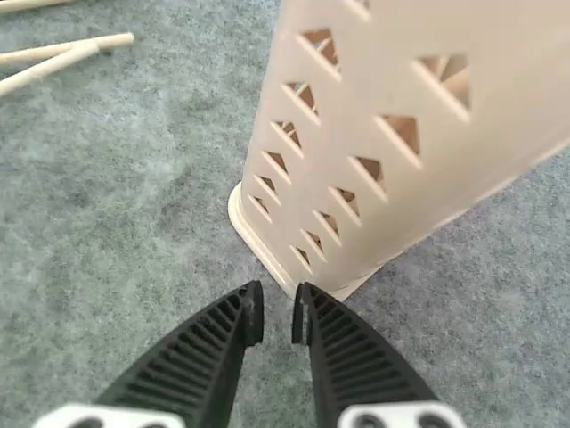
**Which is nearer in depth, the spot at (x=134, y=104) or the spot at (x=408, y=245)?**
spot at (x=408, y=245)

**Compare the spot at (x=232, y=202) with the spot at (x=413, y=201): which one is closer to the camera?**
spot at (x=413, y=201)

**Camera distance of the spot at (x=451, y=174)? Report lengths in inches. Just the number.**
3.2

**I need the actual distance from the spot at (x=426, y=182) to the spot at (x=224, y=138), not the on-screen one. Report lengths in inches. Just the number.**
4.7

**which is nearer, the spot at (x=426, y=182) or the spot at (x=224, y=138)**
spot at (x=426, y=182)

